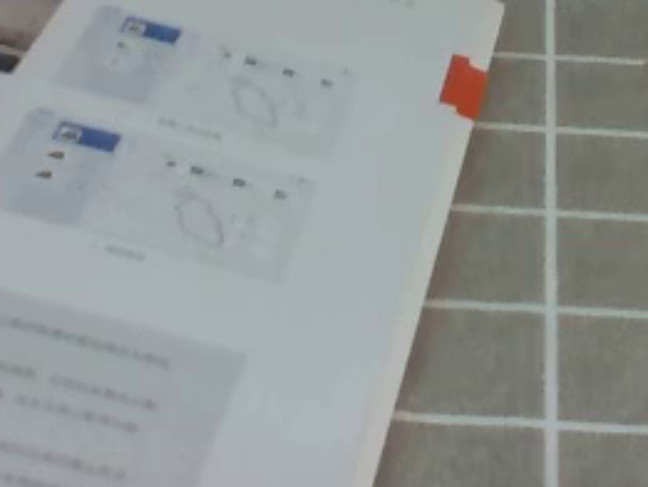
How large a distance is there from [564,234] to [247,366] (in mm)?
96

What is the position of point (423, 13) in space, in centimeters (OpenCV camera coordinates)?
(3.1, -7.1, 46.7)

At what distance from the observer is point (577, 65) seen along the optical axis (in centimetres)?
46.1

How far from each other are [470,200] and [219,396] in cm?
10.0

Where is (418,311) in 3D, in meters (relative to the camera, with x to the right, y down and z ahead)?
(0.023, 0.017, 0.368)

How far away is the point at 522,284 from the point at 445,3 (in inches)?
5.12

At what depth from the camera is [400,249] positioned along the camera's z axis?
386 mm

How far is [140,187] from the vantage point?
38.4 centimetres

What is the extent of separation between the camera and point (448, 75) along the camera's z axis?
0.444 meters

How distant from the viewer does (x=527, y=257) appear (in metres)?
0.387

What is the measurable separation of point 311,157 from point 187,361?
0.265 feet

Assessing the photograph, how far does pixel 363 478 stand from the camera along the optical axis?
32.4 cm

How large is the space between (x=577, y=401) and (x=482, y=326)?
0.033 metres

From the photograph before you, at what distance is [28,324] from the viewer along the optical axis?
345 mm

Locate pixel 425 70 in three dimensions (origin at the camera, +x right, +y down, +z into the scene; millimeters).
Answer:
(30, -51, 445)

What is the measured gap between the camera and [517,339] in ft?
1.188

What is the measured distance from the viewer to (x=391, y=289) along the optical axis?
37.4 centimetres

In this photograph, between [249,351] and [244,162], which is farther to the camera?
[244,162]

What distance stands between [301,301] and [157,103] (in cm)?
7.5
